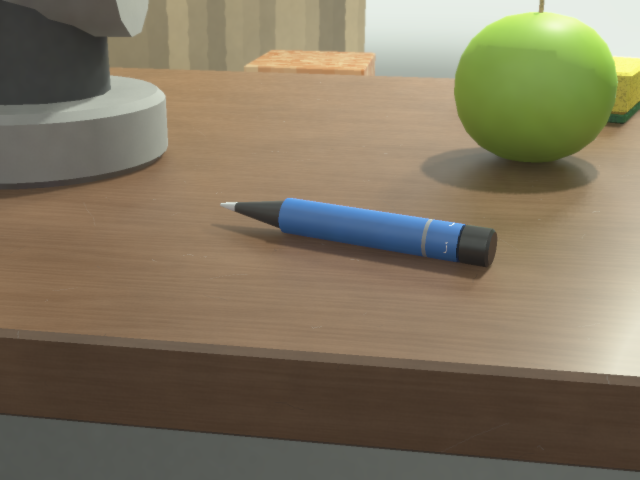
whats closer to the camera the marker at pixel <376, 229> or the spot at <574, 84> marker at pixel <376, 229>
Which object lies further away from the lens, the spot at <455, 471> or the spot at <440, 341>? spot at <455, 471>
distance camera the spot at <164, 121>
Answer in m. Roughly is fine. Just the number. 0.44
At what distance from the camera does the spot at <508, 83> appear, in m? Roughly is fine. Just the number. 0.41
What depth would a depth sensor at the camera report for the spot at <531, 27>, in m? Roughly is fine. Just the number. 0.41
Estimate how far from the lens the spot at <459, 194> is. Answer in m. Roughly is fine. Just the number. 0.39
